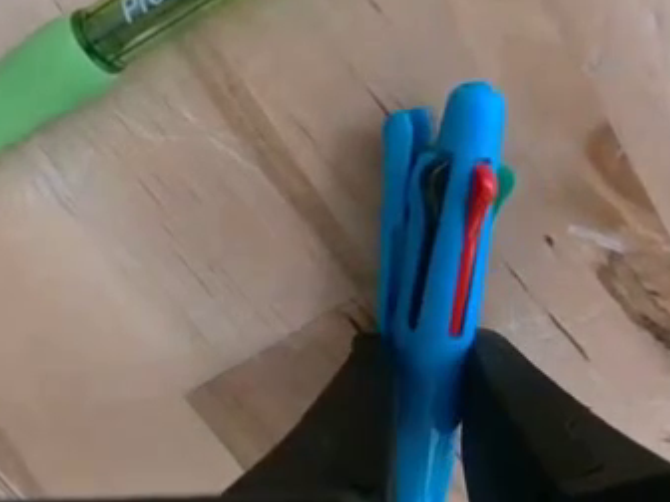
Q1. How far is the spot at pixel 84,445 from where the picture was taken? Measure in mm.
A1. I'd say 114 millimetres.

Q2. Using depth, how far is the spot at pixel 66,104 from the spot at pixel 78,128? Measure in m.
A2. Around 0.005 metres, point to point.

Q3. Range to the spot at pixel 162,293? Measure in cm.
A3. About 10.2 centimetres.

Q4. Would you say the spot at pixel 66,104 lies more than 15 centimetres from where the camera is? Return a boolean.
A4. false

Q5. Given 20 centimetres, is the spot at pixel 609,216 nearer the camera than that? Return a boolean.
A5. true

